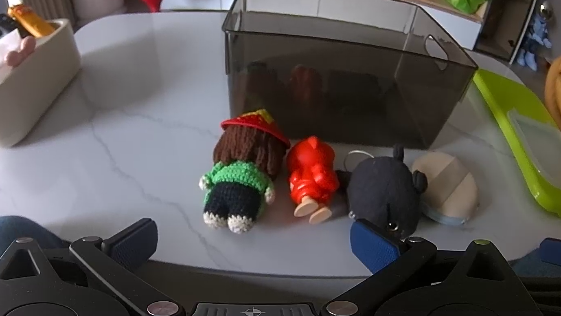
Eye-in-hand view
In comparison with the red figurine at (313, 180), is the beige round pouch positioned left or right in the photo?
right
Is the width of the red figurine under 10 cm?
Yes.
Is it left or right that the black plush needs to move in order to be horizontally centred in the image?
left
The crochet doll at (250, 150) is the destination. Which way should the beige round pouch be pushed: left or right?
left
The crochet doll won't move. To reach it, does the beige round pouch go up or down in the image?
up
